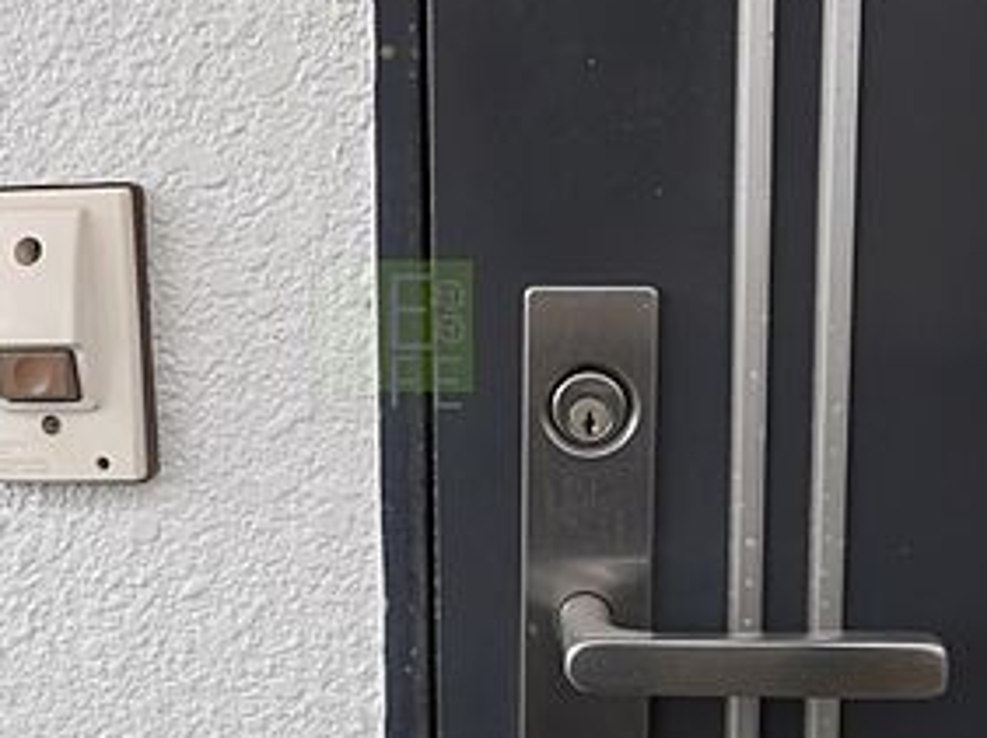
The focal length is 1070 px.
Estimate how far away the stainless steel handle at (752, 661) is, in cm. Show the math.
Edges: (558, 641), (945, 692)
Actual size ≈ 14.3 cm
Size in the image = sqrt((945 - 558)^2 + (692 - 641)^2) = 390 px
Depth = focal length * actual size / size in the image = 1070 * 14.3 / 390 = 39.2 cm
